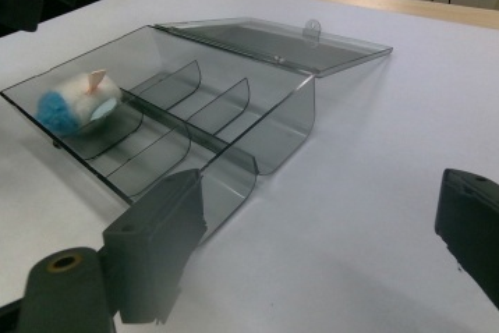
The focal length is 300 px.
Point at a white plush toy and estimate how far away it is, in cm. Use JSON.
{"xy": [82, 99], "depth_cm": 19.8}
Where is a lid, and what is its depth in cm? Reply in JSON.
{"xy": [315, 53], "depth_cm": 28.7}
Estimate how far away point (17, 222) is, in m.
0.184
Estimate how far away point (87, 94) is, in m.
0.199
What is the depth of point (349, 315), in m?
0.131
